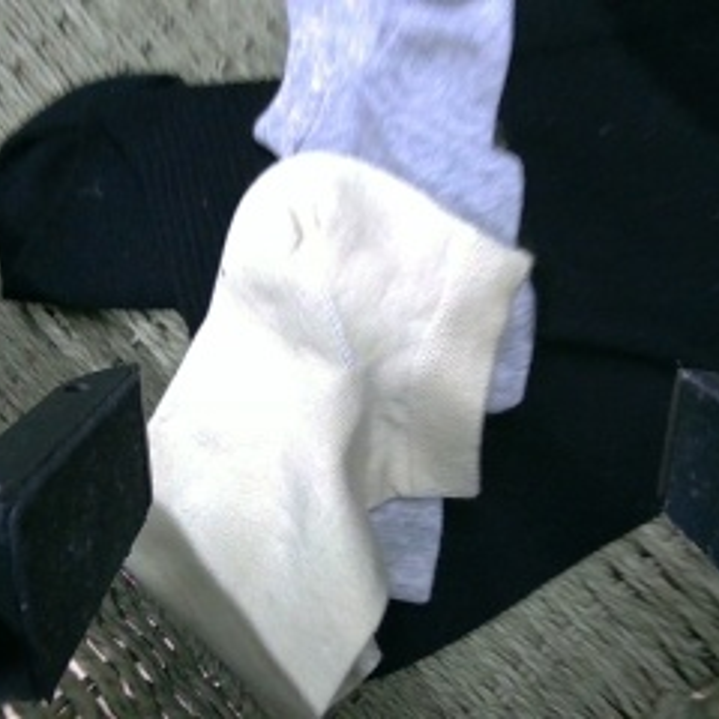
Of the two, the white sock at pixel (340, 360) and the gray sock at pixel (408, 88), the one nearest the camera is the white sock.
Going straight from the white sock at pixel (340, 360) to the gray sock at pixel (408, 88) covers 0.085 metres.
